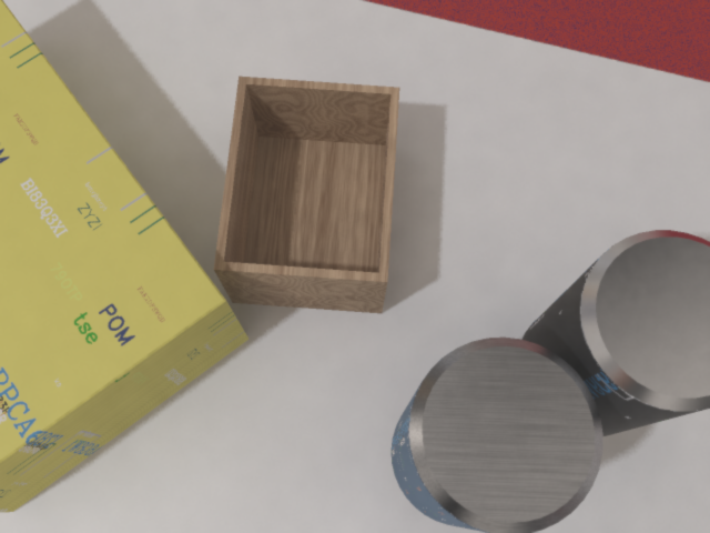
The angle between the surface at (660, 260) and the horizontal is 0 degrees.
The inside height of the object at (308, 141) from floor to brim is 0.055 m.
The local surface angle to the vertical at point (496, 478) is 90 degrees.
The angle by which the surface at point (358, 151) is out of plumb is 90 degrees.
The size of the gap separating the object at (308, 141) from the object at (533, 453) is 0.045 m.
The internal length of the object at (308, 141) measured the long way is 0.088 m.
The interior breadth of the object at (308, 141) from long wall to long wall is 0.068 m.
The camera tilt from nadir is 17 degrees.
